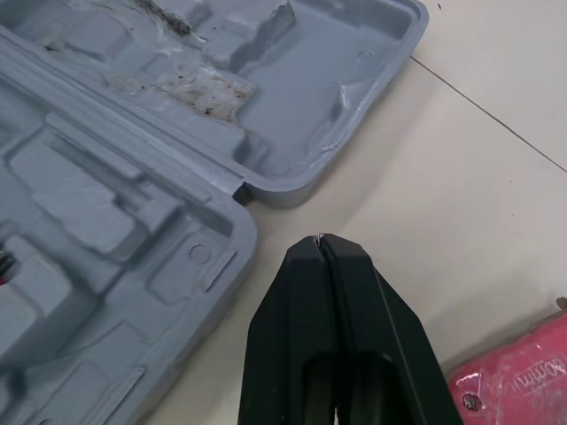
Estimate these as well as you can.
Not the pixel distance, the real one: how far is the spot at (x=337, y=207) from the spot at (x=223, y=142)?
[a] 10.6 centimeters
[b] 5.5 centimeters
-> b
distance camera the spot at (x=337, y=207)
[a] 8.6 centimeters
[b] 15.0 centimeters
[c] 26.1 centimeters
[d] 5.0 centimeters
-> b
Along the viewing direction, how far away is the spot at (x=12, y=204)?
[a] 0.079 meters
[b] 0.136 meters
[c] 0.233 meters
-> b
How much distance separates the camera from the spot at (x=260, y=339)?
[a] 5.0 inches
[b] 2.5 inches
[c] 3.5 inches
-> b
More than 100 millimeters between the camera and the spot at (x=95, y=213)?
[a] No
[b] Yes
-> b
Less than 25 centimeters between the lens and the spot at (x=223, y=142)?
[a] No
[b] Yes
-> b
